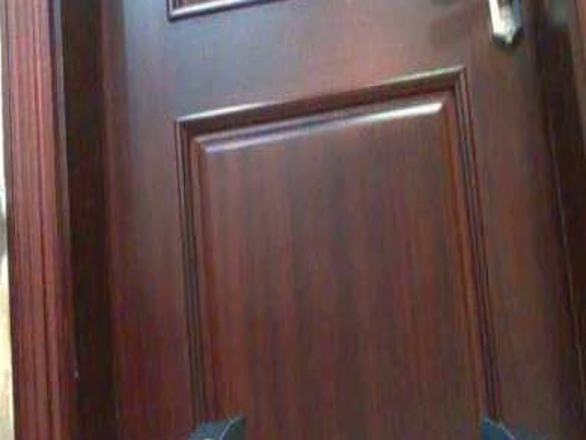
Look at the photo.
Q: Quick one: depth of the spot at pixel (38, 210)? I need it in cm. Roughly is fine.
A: approx. 71 centimeters
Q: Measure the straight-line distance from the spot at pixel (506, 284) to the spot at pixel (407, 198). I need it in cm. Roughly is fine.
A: approx. 18 centimeters
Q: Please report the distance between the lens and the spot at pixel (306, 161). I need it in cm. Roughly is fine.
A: approx. 79 centimeters
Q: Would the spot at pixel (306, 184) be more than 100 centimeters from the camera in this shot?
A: nope
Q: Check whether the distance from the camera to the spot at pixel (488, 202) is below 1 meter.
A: yep
